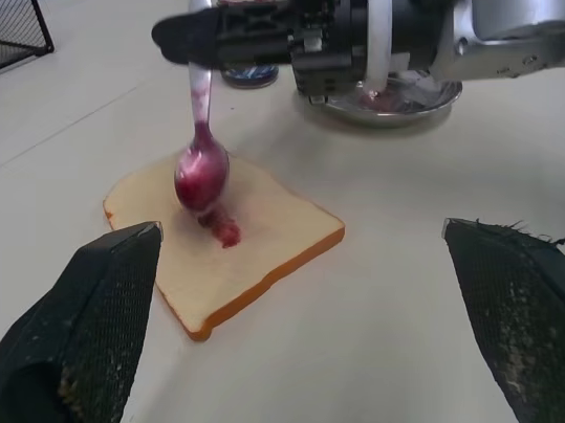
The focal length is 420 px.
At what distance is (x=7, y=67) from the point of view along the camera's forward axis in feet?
1.52

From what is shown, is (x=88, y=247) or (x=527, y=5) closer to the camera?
(x=88, y=247)

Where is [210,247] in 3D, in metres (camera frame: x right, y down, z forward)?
(-0.039, 0.020, 0.227)

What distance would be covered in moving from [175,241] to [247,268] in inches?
1.81

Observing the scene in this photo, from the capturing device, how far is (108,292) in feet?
0.23

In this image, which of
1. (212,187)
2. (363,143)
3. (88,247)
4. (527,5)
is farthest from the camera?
(363,143)

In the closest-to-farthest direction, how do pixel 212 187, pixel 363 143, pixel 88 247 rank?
pixel 88 247
pixel 212 187
pixel 363 143

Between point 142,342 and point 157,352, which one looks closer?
point 142,342

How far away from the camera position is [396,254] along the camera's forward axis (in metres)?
0.24

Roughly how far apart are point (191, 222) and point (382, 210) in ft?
0.39

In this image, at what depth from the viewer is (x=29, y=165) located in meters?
0.31

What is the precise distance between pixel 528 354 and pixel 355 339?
0.433 ft

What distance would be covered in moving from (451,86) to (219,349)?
11.38 inches

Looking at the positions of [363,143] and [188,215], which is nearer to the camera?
[188,215]

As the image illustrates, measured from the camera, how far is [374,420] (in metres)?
0.17

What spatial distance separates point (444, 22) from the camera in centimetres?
19.4

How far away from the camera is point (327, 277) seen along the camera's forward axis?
228 millimetres

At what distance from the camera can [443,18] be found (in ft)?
0.64

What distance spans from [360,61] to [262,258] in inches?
4.41

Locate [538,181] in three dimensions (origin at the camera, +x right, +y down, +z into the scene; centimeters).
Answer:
(17.7, -2.1, 28.9)

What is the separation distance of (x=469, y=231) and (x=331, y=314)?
12.8 cm

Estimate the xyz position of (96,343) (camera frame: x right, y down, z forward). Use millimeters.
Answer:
(-29, 21, 65)

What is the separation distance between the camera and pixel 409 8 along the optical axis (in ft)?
0.63
